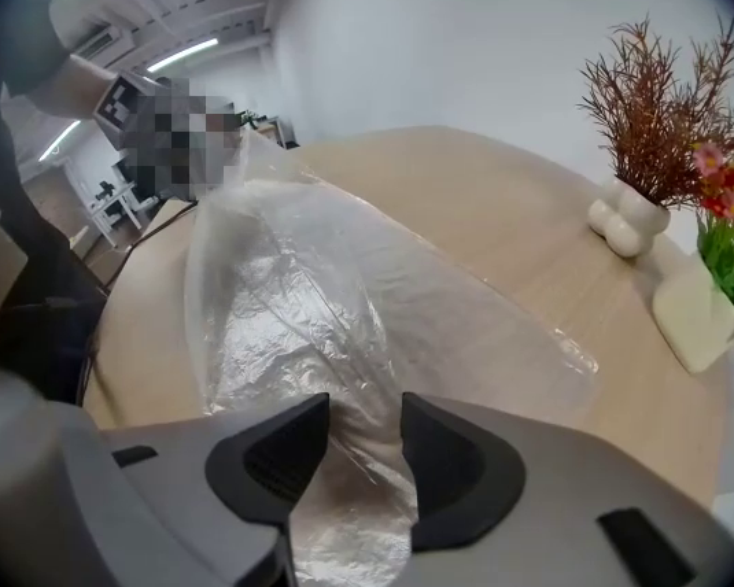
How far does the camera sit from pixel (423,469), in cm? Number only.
8.1
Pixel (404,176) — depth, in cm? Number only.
30.8
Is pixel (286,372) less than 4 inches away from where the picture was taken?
no
